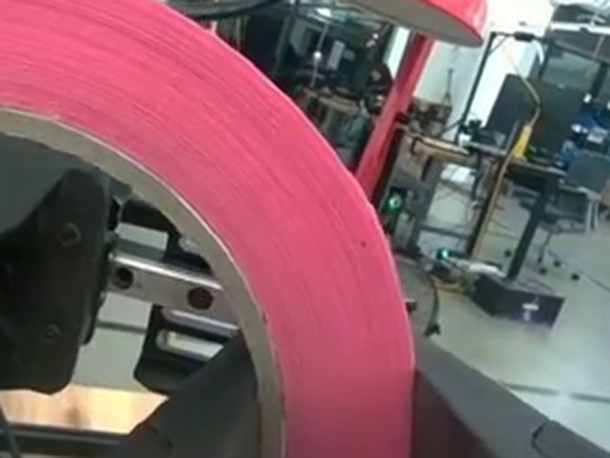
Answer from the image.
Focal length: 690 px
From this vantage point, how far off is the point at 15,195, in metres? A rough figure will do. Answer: ~0.14 metres
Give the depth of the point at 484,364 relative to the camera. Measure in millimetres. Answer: ~3499 millimetres
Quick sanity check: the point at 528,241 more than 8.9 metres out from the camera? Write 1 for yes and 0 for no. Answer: 0
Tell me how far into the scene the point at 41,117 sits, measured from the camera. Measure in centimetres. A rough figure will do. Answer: ~8 centimetres
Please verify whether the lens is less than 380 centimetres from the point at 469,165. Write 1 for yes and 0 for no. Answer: 0
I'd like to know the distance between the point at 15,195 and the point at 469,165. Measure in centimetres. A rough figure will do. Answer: ~495 centimetres
